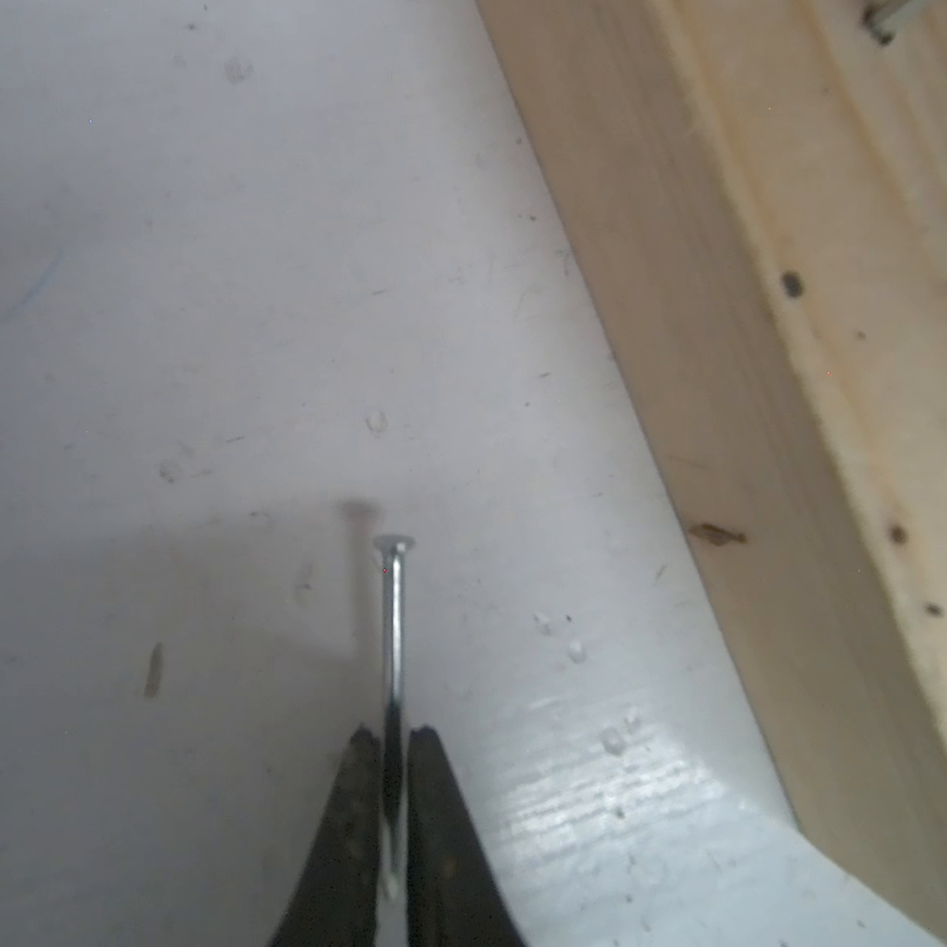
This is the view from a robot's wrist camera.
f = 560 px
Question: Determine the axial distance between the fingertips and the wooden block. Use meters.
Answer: approx. 0.016 meters

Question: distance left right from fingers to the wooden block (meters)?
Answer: right by 0.066 meters

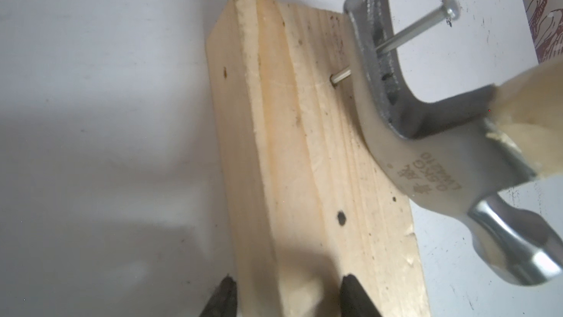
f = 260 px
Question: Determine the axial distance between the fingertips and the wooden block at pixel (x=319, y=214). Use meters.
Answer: approx. 0.012 meters

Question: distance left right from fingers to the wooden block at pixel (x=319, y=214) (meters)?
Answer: right by 0.012 meters

